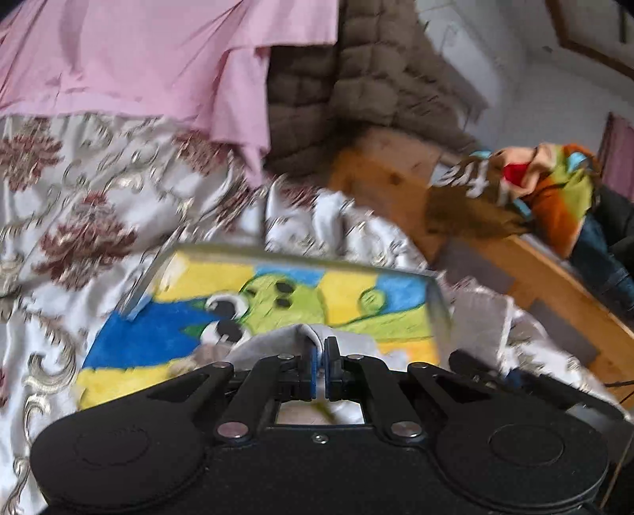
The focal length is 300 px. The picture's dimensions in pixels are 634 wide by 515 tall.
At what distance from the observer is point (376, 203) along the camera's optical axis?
0.585 m

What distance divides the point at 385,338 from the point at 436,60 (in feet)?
2.763

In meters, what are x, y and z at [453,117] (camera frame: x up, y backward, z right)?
(0.462, -0.725, 0.392)

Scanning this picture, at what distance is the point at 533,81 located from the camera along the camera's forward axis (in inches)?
73.23

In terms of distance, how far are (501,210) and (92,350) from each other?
0.565 metres

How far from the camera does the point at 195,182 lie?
1.591ft

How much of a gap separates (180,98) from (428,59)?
717mm

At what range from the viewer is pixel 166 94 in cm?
62.8

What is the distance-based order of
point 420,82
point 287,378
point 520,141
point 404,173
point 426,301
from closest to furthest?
point 287,378
point 426,301
point 404,173
point 420,82
point 520,141

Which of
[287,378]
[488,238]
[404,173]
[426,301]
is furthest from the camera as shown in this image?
[404,173]

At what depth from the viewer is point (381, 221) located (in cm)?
50.0

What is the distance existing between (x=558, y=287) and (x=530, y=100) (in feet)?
9.380

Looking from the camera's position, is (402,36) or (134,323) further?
(402,36)

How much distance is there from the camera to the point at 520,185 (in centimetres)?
38.8

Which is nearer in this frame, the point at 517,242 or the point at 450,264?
the point at 517,242

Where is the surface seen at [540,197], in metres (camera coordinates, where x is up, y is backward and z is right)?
(0.121, -0.366, 0.350)

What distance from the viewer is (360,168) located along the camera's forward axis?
2.020 ft

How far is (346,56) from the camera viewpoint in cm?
52.3

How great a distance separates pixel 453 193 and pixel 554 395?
0.372 metres

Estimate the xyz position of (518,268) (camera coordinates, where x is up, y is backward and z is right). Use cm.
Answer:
(0.9, -38.8, 30.8)

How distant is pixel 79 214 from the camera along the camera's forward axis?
1.031 feet

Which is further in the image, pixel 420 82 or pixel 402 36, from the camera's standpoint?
pixel 420 82

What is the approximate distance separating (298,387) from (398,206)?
0.498 metres
